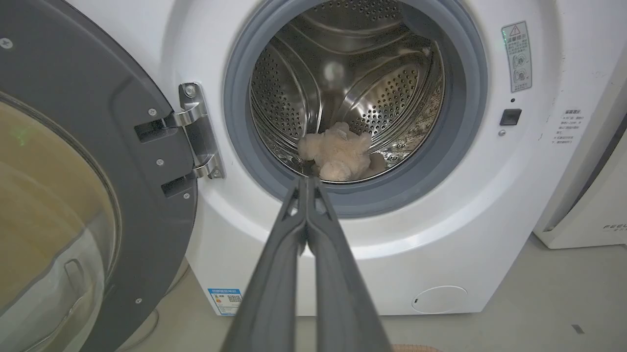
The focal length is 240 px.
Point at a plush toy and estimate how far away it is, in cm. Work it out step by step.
Location: (336, 148)
Endpoints: (298, 151), (367, 151)
Size in the image = 367 − 298 = 69 px
Real size ≈ 16.4 cm
Distance = focal length × real size / size in the image = 240 × 16.4 / 69 = 57.0 cm
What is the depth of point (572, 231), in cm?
62.7
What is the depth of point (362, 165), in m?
0.55
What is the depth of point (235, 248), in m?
0.43
